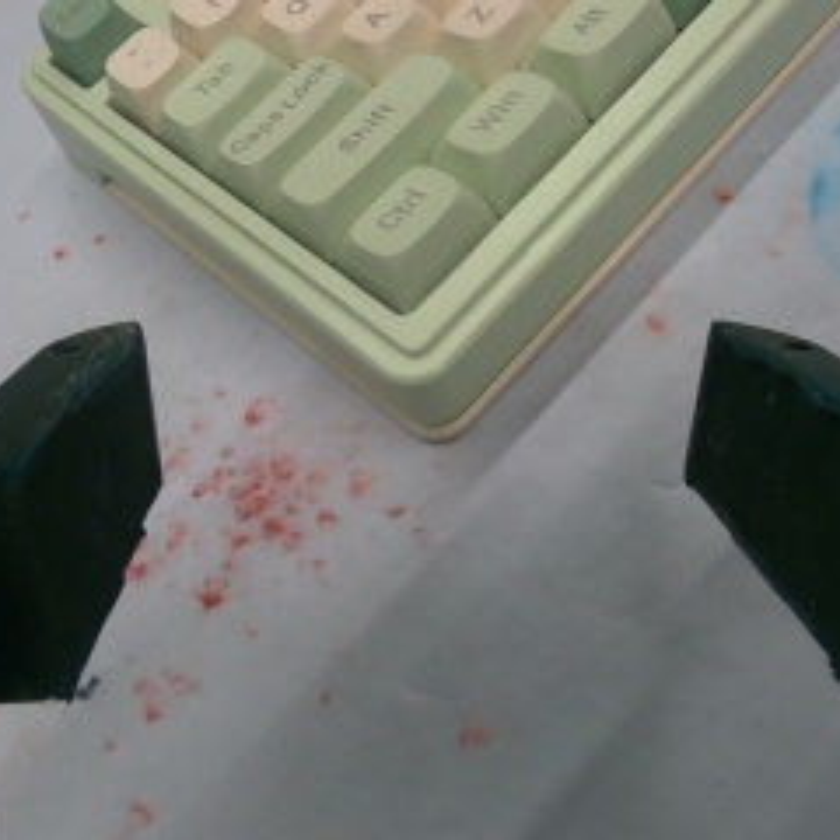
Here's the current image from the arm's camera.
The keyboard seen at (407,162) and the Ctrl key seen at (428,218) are 17mm apart.
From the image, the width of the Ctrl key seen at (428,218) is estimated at 23mm.
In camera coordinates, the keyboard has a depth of 131mm.
